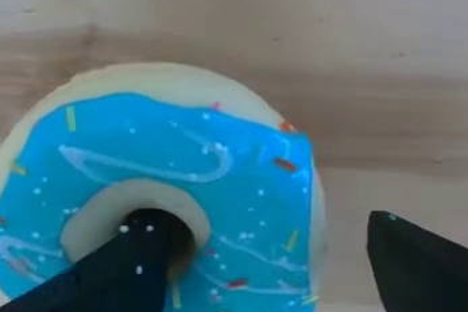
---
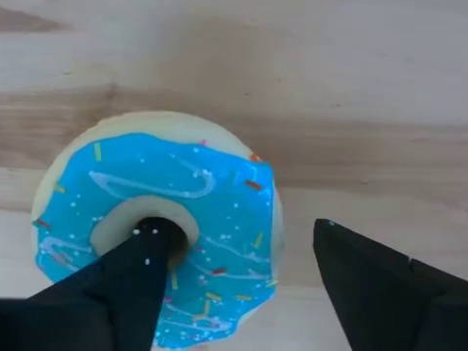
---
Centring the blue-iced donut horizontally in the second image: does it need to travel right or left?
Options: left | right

right

